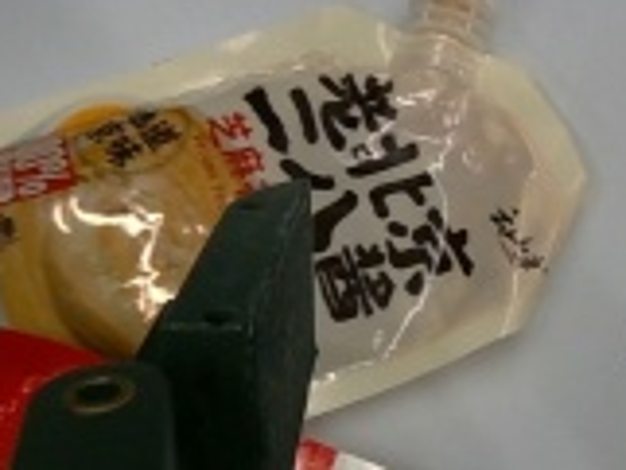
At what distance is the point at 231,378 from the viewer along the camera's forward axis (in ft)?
0.247

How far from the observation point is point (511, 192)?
18.3 centimetres

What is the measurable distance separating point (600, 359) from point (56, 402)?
0.134m

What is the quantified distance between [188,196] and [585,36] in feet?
0.361

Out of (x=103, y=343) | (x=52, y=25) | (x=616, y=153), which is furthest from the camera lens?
(x=52, y=25)

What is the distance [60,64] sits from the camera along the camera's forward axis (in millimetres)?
215

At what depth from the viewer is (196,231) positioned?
0.176 metres

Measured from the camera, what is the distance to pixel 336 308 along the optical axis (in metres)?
0.175

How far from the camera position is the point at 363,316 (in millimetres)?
176

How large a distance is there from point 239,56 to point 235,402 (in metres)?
0.147

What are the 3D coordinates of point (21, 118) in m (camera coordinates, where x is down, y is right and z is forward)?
(-0.028, -0.067, 0.205)

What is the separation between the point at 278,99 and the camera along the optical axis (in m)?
0.196

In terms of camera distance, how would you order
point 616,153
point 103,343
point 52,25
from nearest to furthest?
1. point 103,343
2. point 616,153
3. point 52,25

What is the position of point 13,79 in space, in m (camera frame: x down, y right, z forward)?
(-0.038, -0.072, 0.213)

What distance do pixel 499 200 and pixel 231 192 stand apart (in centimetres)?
5.8

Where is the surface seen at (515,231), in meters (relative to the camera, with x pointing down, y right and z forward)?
(-0.001, 0.044, 0.178)

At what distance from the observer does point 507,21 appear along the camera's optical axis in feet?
0.703

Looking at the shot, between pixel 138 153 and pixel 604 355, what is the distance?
0.357 ft

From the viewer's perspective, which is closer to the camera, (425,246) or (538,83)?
(425,246)

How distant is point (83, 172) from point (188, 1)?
63 mm

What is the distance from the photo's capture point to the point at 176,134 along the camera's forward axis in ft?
0.617

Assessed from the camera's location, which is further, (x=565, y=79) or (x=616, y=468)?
(x=565, y=79)
